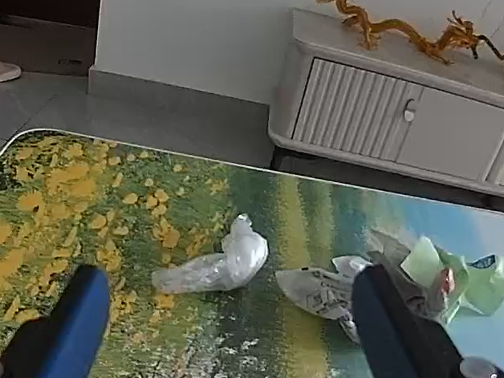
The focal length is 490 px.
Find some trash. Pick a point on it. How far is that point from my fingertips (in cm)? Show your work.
Where the fingertips would meet: pixel (230, 271), depth ≈ 13.1 cm
Trash: pixel (245, 249), depth ≈ 35.7 cm
Forward = object depth - fingertip depth = 35.7 - 13.1 = 22.6 cm
Right of the fingertips ≈ 1.0 cm
Down from the fingertips ≈ 4.4 cm
Distance = √(forward² + right² + down²) = √(22.6² + 1.0² + 4.4²) = 23.0 cm
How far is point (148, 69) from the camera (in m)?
1.556
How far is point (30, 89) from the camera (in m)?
1.556
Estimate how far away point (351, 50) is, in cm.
116.8
